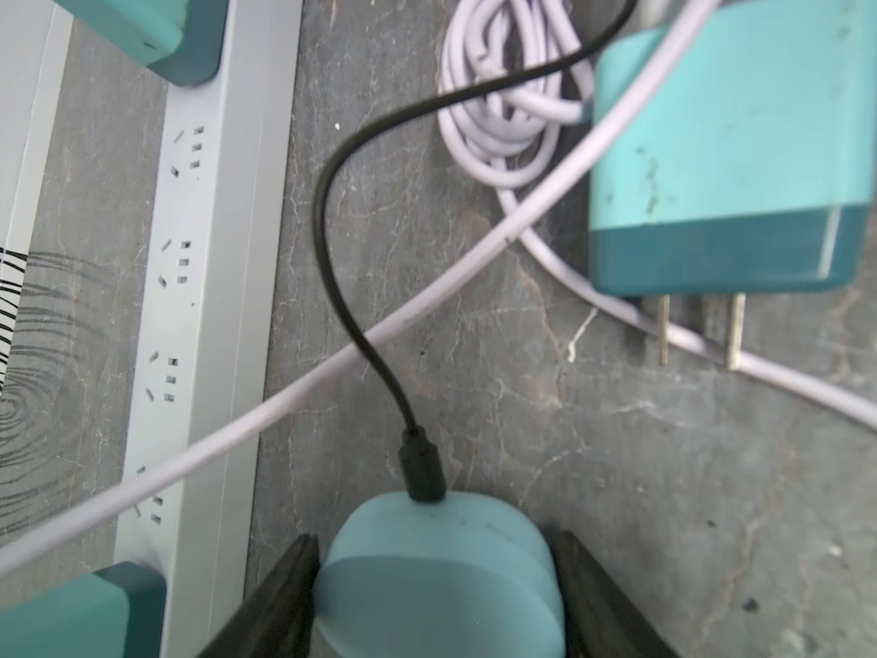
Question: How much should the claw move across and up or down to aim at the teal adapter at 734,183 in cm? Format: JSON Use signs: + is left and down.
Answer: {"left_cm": -5.1, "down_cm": -8.1}

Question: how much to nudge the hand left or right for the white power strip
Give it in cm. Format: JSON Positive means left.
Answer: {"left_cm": 7.8}

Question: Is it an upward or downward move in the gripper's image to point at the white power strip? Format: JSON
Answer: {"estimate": "up"}

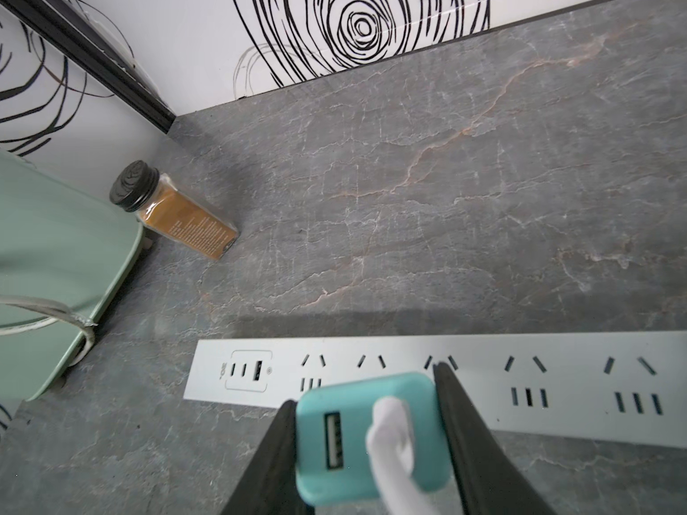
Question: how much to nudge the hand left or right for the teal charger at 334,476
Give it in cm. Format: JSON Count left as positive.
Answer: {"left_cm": 0.8}

